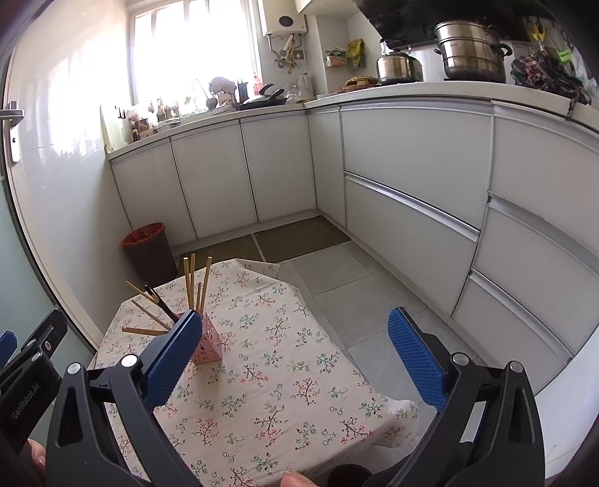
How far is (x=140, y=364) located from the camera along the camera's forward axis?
62 mm

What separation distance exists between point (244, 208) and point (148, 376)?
1.376 meters

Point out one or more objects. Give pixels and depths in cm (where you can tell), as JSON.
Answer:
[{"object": "flower-patterned counter cloth", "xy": [270, 393], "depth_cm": 36.1}, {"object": "wooden chopsticks", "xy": [190, 281]}, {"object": "pink perforated plastic holder", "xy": [207, 345], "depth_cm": 40.5}]

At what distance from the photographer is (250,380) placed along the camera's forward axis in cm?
38.9

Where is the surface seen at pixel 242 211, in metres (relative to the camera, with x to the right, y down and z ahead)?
(-0.328, -0.223, 1.388)

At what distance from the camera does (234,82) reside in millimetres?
1316

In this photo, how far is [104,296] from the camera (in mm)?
716

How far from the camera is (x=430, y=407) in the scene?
0.457 metres

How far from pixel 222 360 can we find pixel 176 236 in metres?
1.095

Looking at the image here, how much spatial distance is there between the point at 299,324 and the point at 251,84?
1.828 m

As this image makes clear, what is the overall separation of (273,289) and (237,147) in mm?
923

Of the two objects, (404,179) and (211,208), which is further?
(211,208)

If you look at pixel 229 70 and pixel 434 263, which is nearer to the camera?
pixel 434 263

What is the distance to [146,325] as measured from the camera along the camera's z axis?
0.528 metres

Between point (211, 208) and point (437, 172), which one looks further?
point (211, 208)

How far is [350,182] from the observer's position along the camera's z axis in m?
1.039

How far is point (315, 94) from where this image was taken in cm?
154.0

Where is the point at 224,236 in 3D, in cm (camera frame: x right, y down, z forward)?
(-45.9, -7.4, 143.2)
